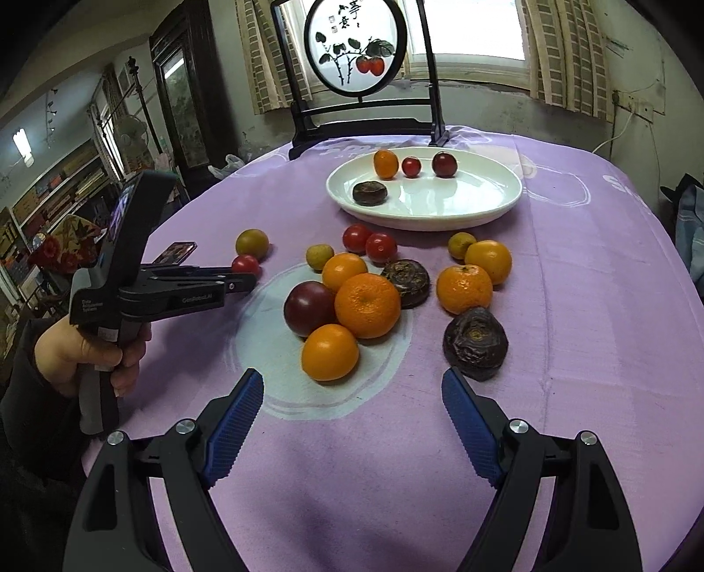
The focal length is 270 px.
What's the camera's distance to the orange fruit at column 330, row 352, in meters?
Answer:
0.162 m
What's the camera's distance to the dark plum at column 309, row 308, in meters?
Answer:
0.185 m
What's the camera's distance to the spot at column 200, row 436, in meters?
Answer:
0.069 m
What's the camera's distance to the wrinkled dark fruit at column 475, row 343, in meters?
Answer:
0.151 m
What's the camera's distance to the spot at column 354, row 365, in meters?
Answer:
0.171 m
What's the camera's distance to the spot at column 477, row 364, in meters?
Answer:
0.145 m
